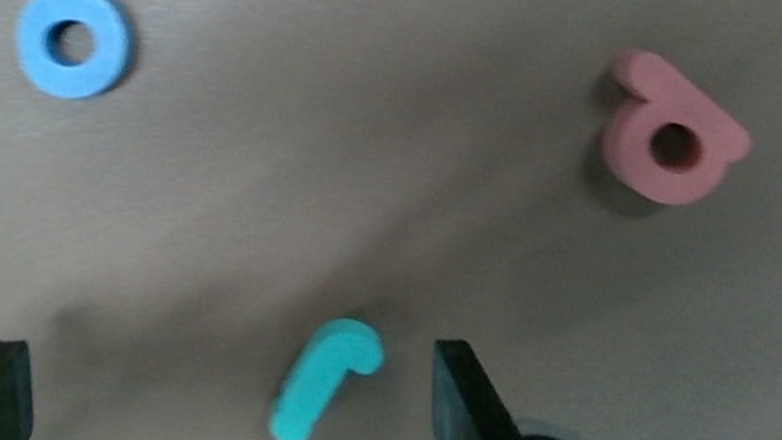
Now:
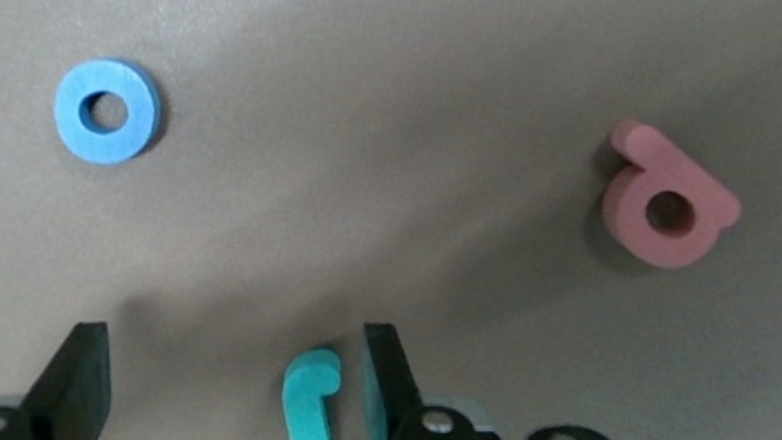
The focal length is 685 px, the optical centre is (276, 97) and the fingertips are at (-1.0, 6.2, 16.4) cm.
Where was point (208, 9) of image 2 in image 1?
out of view
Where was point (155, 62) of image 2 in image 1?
out of view
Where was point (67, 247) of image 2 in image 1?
[30, 197]
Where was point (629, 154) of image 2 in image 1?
[631, 84]
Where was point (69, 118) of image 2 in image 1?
[32, 50]
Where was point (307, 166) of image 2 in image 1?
[302, 125]
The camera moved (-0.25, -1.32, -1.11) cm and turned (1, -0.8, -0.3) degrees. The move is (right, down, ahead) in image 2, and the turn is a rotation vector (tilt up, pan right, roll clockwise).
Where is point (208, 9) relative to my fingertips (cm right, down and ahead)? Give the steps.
Same point in image 1: out of view, so can't triangulate
Depth by eye ≈ 16.5 cm
Right of the camera = (x - centre x) · depth / focal length = (208 - 276) · 16.5 / 685 = -1.6 cm
Down from the camera = (y - centre y) · depth / focal length = (9 - 97) · 16.5 / 685 = -2.1 cm
From the fingertips = (right, down, depth) - fingertips = (-1.6, -2.1, 16.5) - (-1.0, 6.2, 16.4) = (-0.6, -8.3, 0.1) cm
If I closed now, would that point be between the fingertips? no
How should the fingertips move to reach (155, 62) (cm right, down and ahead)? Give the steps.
Same point in image 1: out of view, so can't triangulate
Depth by eye ≈ 16.7 cm
Right of the camera = (x - centre x) · depth / focal length = (155 - 276) · 16.7 / 685 = -2.9 cm
Down from the camera = (y - centre y) · depth / focal length = (62 - 97) · 16.7 / 685 = -0.9 cm
From the fingertips = (right, down, depth) - fingertips = (-2.9, -0.9, 16.7) - (-1.0, 6.2, 16.4) = (-1.9, -7.1, 0.3) cm
If I closed now, would that point be between the fingertips? no
